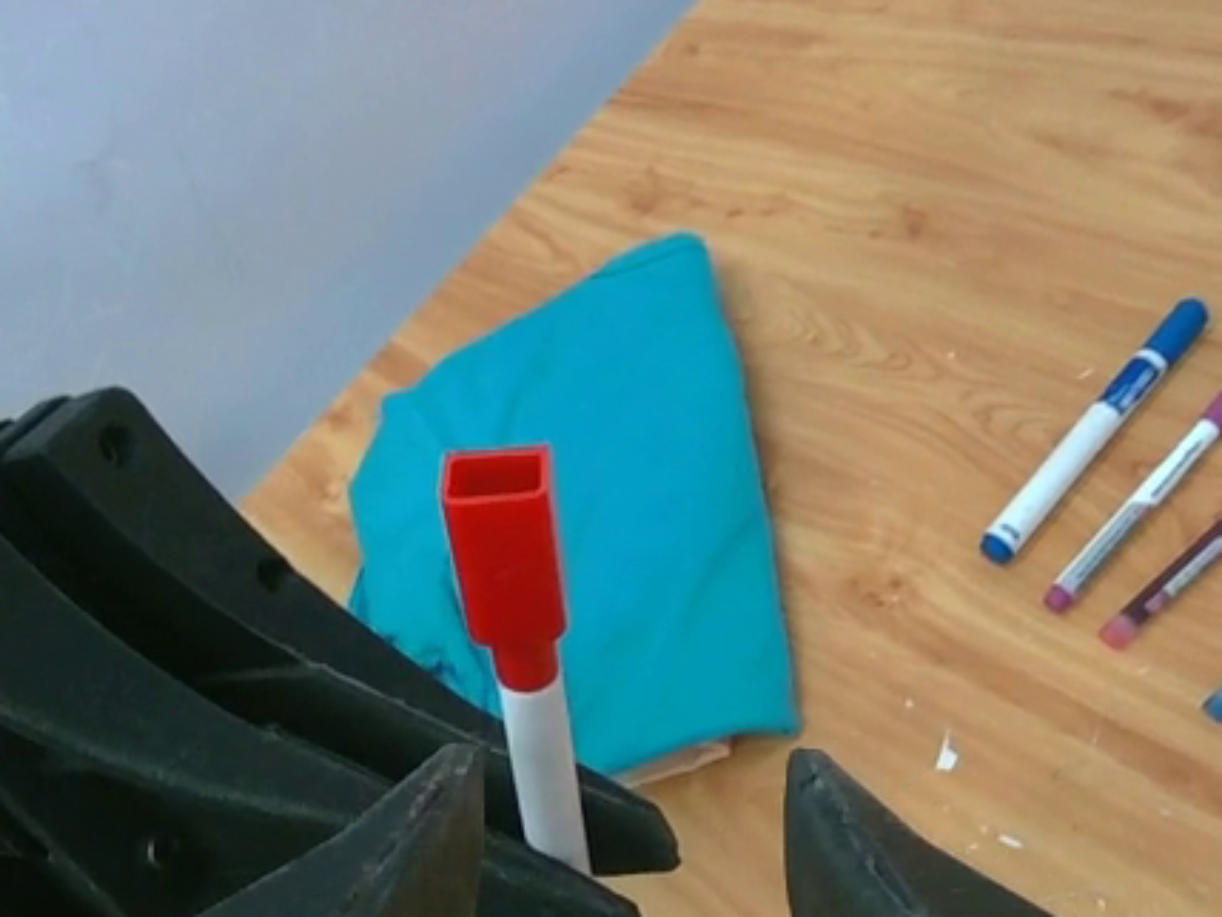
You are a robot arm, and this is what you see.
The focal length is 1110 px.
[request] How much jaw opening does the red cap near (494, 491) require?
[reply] 12 mm
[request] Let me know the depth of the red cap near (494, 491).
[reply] 135 mm
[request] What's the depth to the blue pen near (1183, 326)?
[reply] 468 mm
